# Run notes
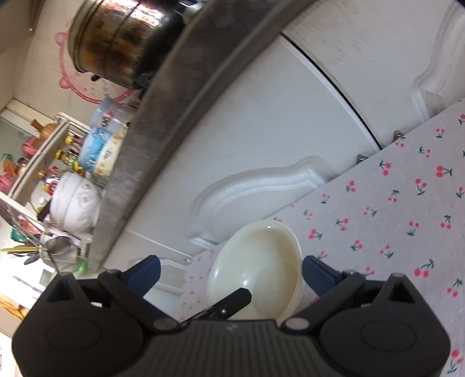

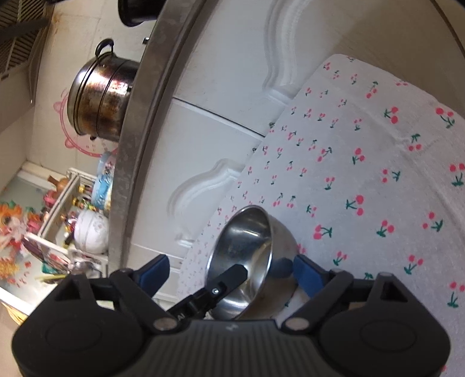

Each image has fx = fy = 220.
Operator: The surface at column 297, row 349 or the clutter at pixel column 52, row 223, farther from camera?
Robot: the clutter at pixel column 52, row 223
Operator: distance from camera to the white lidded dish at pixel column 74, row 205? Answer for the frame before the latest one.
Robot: 335 millimeters
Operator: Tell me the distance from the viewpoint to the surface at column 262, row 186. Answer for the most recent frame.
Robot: 266 millimeters
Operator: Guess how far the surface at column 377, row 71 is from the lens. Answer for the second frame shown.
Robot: 134 millimeters
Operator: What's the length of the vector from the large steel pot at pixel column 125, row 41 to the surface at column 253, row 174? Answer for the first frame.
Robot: 291 millimeters
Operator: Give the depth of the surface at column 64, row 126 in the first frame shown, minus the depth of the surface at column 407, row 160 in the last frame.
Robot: 465 millimeters
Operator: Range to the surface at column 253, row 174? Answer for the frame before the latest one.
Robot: 235 millimeters
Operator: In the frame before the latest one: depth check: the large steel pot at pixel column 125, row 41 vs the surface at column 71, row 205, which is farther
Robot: the surface at column 71, row 205
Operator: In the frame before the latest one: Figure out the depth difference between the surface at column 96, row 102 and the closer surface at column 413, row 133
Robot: 517 millimeters
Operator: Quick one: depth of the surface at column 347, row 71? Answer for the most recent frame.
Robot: 174 millimeters
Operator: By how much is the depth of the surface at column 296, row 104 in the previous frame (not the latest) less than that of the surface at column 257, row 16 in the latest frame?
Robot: 32 millimeters
